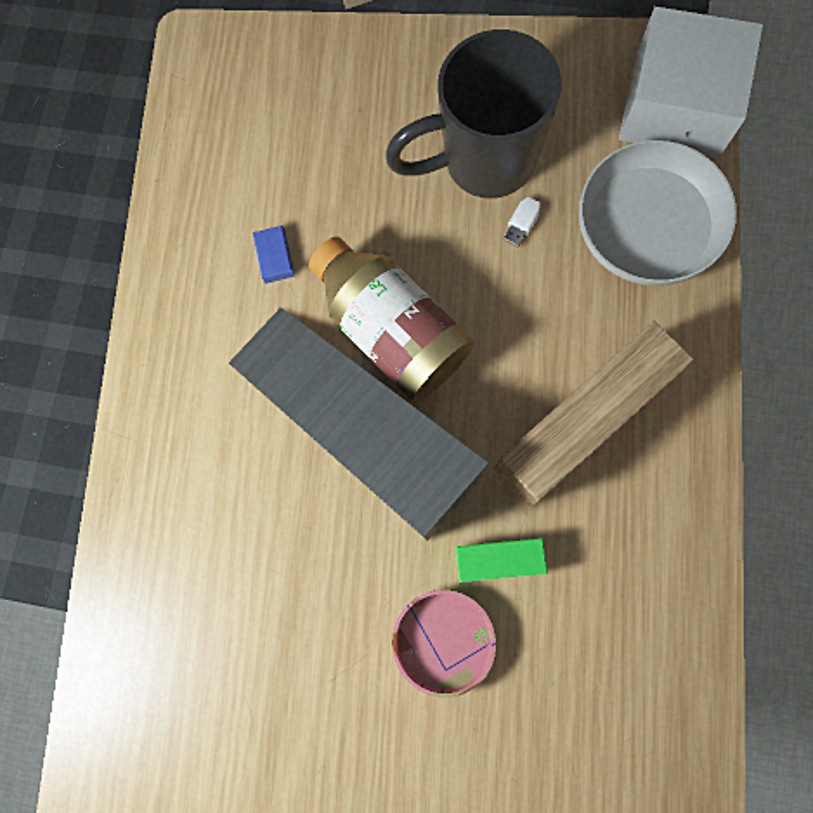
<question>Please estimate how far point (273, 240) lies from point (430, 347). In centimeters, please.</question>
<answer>15.5</answer>
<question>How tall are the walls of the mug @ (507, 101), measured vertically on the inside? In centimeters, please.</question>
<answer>8.1</answer>
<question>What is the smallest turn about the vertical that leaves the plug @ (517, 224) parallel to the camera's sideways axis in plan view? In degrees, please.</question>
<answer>62</answer>
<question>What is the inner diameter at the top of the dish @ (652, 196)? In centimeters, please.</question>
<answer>10.1</answer>
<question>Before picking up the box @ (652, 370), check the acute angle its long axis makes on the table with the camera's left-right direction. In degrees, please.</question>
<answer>41</answer>
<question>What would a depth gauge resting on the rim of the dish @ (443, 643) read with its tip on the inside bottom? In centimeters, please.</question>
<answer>1.4</answer>
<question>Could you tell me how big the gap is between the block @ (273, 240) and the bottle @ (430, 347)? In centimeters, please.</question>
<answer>2.0</answer>
